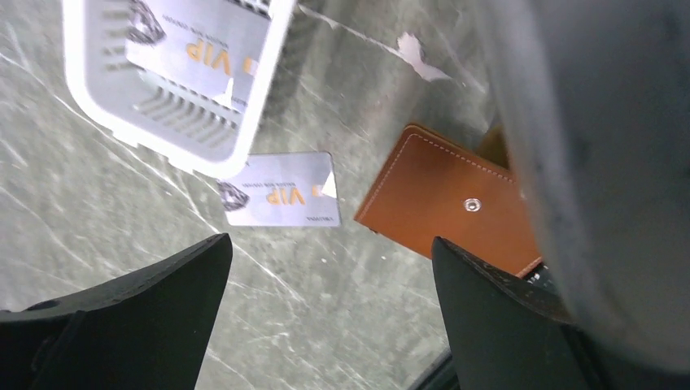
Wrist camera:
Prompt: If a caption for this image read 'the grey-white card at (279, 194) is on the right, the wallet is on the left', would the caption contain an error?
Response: yes

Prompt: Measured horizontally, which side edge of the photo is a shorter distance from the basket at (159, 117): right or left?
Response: left

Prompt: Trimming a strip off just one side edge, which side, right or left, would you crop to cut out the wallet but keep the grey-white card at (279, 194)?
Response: right

